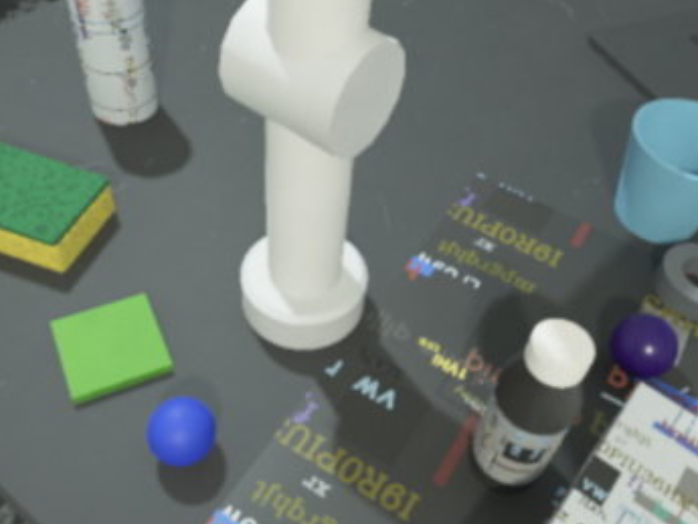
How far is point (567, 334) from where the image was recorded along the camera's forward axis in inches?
14.07

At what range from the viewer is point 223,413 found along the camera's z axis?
1.490ft

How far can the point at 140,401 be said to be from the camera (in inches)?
17.93

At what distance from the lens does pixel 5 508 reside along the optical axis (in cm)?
134.4

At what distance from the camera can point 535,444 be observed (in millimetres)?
384

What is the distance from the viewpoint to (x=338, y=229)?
435 mm

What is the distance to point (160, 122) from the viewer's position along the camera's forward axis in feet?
2.035

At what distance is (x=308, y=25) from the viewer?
1.062 feet
